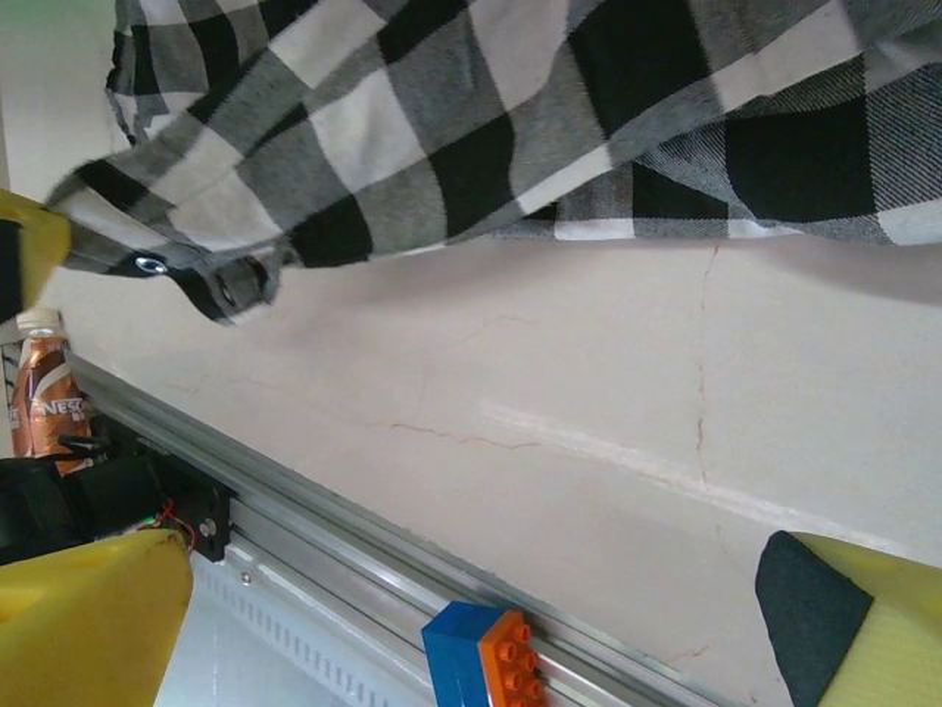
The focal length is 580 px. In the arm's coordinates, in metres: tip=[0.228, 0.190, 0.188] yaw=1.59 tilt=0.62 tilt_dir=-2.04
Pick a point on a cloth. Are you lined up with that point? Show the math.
Cloth: pixel (326, 133)
Where the gripper would land, going straight down: (700, 366)
Offset right in the picture: about -0.140 m
Offset up in the picture: about 0.095 m
Picture right, in the arm's axes = (cos(yaw), sin(yaw)) = (cos(1.59), sin(1.59)) = (-0.019, 1.000)
Picture up, in the arm's axes = (-sin(yaw), cos(yaw)) = (-1.000, -0.019)
Move = offset right * picture right + offset up * picture up = -0.140 * (-0.019, 1.000) + 0.095 * (-1.000, -0.019) = (-0.092, -0.142) m
Goal = tip + move = (0.228, 0.190) + (-0.092, -0.142) = (0.136, 0.048) m
Length of the move = sqrt((-0.092)^2 + (-0.142)^2) = 0.169 m
Lined up (within 0.02 m)? 0.169 >= 0.02, so no
